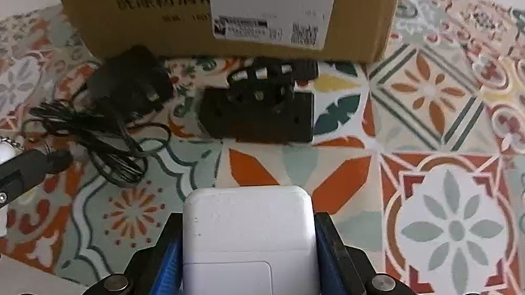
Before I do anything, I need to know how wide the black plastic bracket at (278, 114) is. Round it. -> Just about 0.03 m.
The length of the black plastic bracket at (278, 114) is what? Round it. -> Around 0.07 m long.
